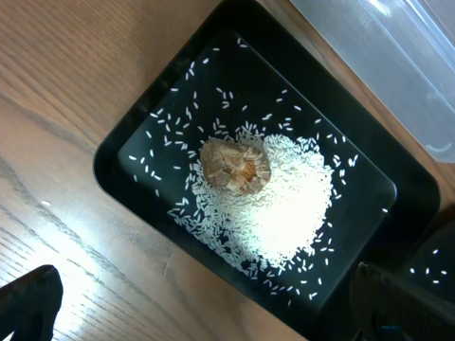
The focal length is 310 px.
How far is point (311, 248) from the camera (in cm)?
30.2
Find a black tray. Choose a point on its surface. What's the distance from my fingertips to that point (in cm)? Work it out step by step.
Where the fingertips would meet: pixel (203, 279), depth ~ 9.5 cm
Black tray: pixel (260, 64), depth ~ 28.3 cm
Ahead = object depth - fingertip depth = 28.3 - 9.5 = 18.8 cm
Right of the fingertips ~ 5.0 cm
Down from the fingertips ~ -13.1 cm
Distance = sqrt(ahead**2 + right**2 + down**2) = sqrt(18.8**2 + 5.0**2 + (-13.1)**2) = 23.5 cm
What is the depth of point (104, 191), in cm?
26.0
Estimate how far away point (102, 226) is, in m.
0.261
